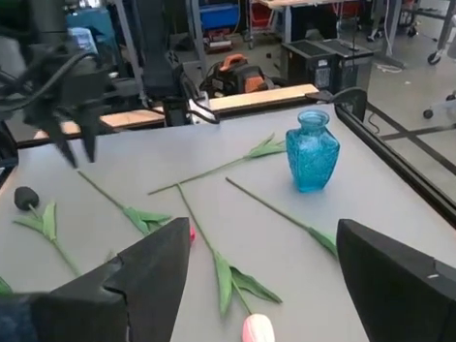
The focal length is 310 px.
Measuring each object's horizontal distance from the right edge of the image, which is farther, the pink tulip at (x=258, y=333) or the black tulip at (x=25, y=195)?
the black tulip
From the camera's view, which of left or right makes the statement 'the blue vase lies to the ___ of the black tulip at (x=25, y=195)' untrue?
left
When handing tools across in bottom-to-top image order, which of the blue vase or the pink tulip at (x=258, y=333) passes over last?
the blue vase
